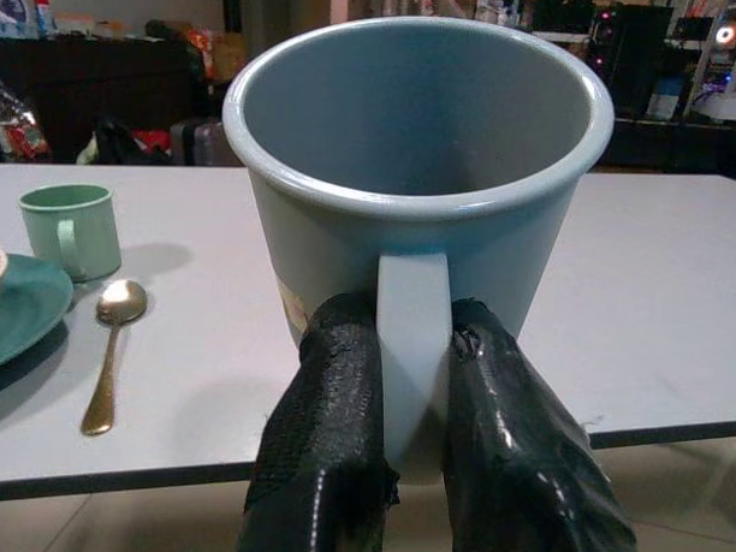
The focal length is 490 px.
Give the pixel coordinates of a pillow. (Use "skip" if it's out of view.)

skip

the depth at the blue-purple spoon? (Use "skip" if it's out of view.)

skip

Locate the spoon with one point. (Use "skip" if it's out of view.)

(107,354)

